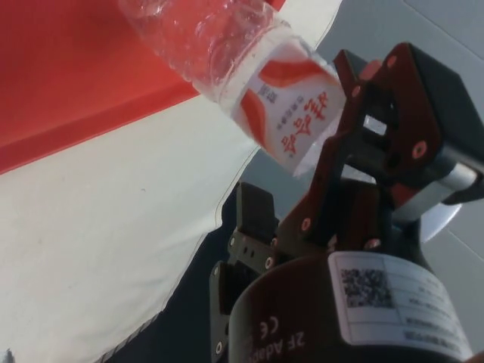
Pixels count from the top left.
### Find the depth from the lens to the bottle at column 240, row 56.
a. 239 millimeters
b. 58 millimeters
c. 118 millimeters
a

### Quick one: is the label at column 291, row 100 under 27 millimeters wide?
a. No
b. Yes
a

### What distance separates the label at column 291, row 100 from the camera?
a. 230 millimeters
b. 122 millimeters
a

